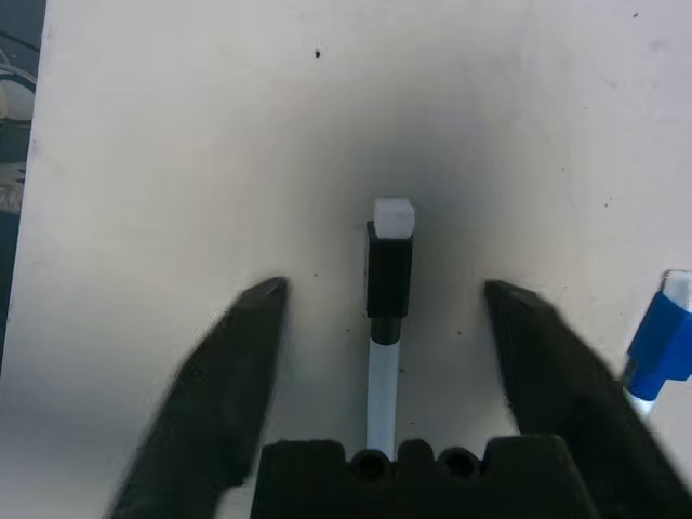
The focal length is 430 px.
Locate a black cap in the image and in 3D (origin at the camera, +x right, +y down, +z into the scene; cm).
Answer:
[388,260], at (1.2, 0.1, 11.0)

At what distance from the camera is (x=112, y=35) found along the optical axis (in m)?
0.091

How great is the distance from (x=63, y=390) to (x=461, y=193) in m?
0.135

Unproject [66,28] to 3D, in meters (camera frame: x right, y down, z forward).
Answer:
(-0.060, -0.049, 0.090)

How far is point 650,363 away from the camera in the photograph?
0.418 ft

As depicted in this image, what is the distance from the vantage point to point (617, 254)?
0.116 m

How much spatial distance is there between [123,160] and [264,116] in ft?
0.119

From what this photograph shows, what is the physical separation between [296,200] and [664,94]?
90 mm

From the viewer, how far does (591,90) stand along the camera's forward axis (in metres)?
0.098

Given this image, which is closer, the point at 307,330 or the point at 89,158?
the point at 89,158

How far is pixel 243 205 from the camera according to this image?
108 millimetres

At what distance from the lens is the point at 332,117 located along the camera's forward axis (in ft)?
0.325

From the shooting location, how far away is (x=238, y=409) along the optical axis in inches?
3.21

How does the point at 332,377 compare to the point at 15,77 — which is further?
the point at 332,377

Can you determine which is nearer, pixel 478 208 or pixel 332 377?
pixel 478 208

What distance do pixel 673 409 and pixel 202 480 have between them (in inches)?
5.97

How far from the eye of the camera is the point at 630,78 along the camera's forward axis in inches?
3.80

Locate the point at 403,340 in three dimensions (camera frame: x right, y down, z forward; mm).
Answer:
(18, 25, 127)
